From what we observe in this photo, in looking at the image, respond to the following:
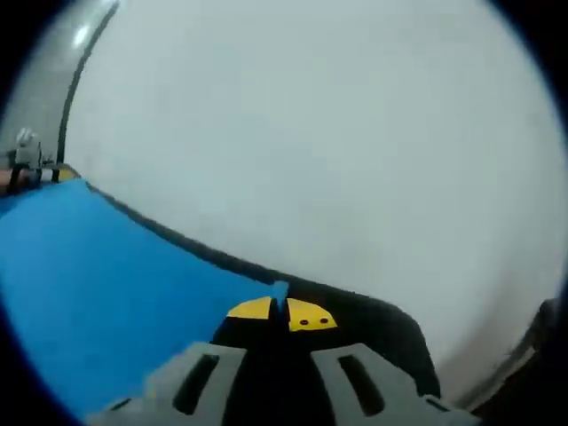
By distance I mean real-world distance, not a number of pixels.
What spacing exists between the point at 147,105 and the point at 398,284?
38.6cm

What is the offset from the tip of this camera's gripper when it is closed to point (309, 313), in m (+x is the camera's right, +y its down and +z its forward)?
(0.002, -0.004, -0.042)

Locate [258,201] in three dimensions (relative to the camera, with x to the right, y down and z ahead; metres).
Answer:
(-0.022, -0.010, 0.162)

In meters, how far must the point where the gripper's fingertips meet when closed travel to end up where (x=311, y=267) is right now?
0.036

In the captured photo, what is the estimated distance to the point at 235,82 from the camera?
0.474ft

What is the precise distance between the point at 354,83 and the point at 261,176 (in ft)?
0.363

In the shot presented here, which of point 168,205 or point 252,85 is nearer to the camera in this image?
point 252,85

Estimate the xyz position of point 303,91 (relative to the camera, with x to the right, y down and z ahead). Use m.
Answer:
(0.017, -0.098, 0.128)

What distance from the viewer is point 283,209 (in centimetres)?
15.6

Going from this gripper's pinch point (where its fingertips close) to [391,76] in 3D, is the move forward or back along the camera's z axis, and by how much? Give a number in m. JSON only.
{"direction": "back", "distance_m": 0.027}

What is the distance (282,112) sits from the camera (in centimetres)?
13.8

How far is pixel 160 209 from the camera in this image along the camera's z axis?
0.694 feet

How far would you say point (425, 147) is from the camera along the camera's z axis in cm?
10.8

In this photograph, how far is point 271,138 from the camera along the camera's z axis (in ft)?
0.480

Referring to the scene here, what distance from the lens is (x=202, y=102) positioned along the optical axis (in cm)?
16.0

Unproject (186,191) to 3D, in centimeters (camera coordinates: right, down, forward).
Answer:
(-10.8, -2.4, 18.9)

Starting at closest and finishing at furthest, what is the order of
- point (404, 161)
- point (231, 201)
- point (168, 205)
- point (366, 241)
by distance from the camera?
point (404, 161), point (366, 241), point (231, 201), point (168, 205)

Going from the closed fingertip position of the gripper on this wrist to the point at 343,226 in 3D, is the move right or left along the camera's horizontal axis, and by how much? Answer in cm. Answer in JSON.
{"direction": "right", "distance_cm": 3.6}

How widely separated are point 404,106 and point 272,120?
109mm

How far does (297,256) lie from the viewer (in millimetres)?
161

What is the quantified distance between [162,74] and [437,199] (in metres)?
0.359

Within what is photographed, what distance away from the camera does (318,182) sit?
0.464ft

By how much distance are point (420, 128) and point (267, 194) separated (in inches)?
5.49

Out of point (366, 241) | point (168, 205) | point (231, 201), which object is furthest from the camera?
point (168, 205)

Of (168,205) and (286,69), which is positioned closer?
(286,69)

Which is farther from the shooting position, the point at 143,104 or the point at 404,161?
the point at 143,104

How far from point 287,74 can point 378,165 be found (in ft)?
0.352
